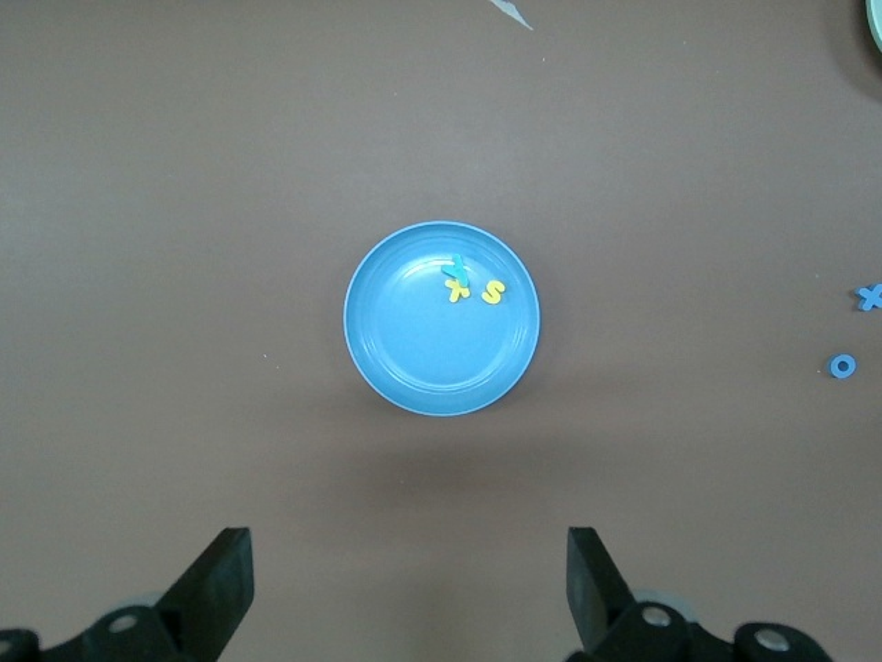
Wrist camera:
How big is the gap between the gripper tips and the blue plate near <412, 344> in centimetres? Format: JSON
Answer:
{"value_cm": 39.8}
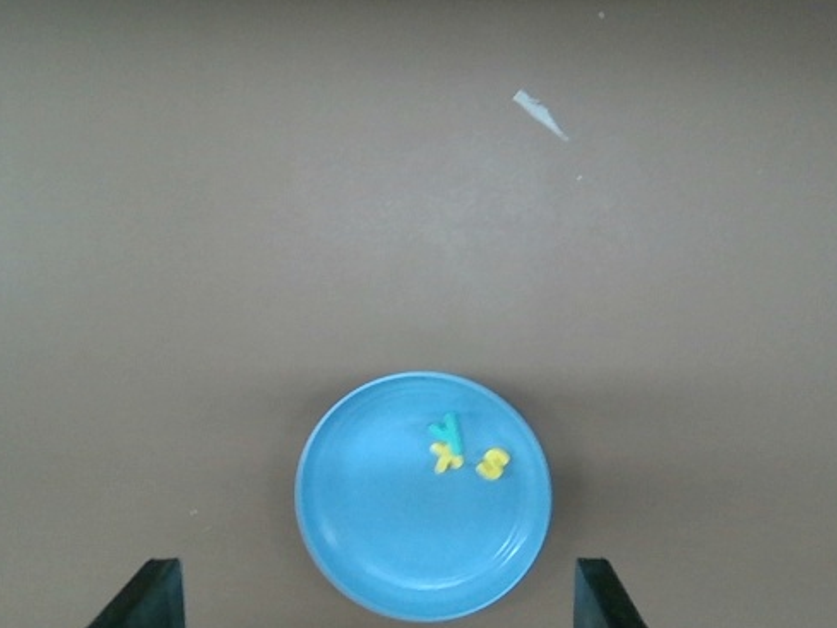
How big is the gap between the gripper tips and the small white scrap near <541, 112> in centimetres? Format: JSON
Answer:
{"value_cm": 43.0}
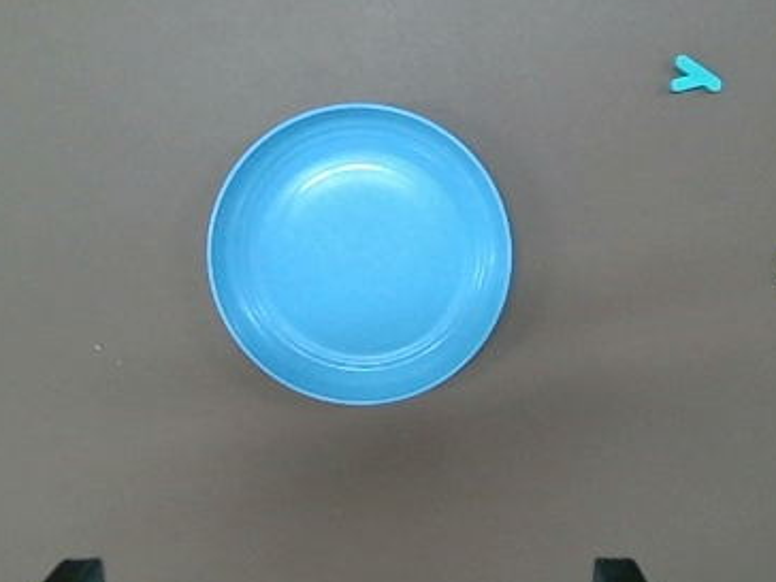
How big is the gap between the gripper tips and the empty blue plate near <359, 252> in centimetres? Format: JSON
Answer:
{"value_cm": 39.5}
